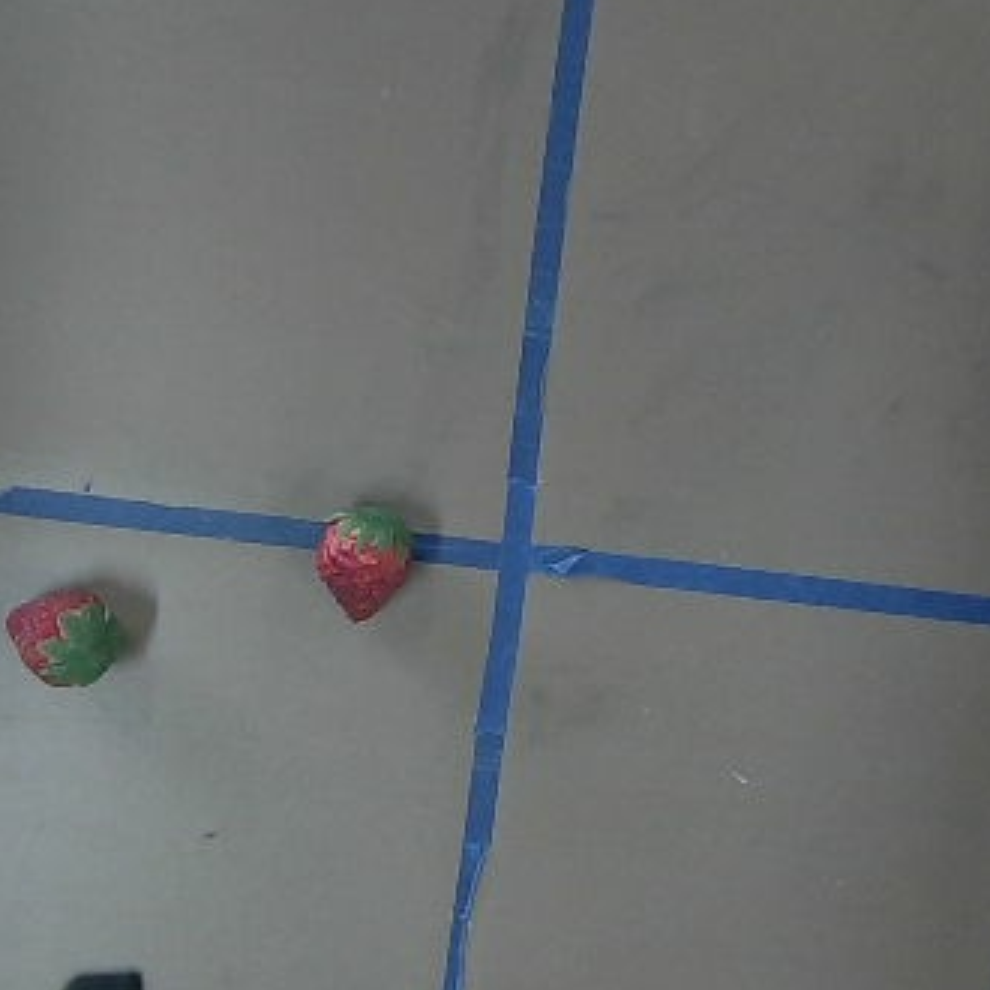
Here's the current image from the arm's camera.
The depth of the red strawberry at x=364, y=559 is 44.8 cm.
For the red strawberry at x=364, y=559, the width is 3.2 cm.
